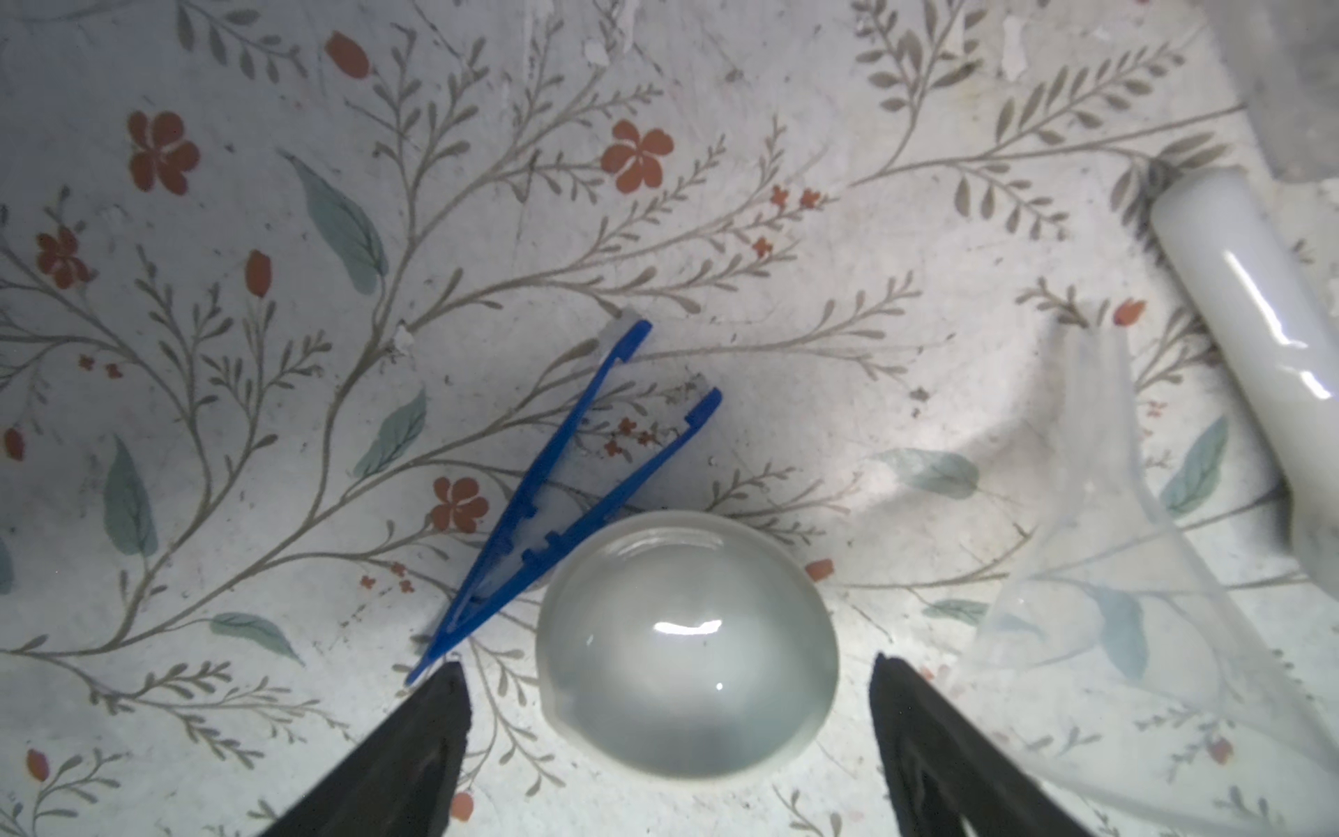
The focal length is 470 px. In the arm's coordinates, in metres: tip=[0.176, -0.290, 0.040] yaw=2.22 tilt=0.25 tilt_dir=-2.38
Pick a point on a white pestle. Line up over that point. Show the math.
White pestle: pixel (1206, 254)
Going straight down, the gripper lands at: (669, 601)
Offset right in the image ~ 0.105 m
Offset up in the image ~ 0.080 m
Image right, in the arm's axes = (cos(yaw), sin(yaw)) = (cos(2.22), sin(2.22)) = (-0.605, 0.797)
Image up, in the arm's axes = (-sin(yaw), cos(yaw)) = (-0.797, -0.605)
Move = offset right * image right + offset up * image up = 0.105 * (-0.605, 0.797) + 0.080 * (-0.797, -0.605) = (-0.127, 0.035) m
Target = tip + move = (0.176, -0.290) + (-0.127, 0.035) = (0.049, -0.255) m
Length of the move = sqrt((-0.127)**2 + 0.035**2) = 0.132 m
Lined up already (within 0.02 m)? 0.132 >= 0.02, so no
